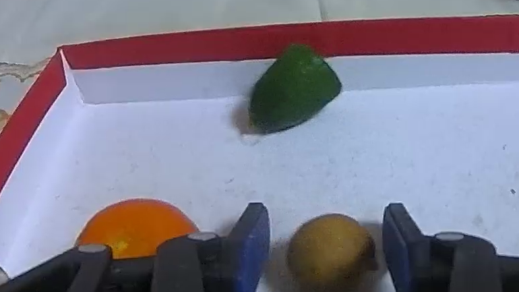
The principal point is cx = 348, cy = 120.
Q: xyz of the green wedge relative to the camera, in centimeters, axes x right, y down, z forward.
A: [-1.5, 0.2, 20.4]
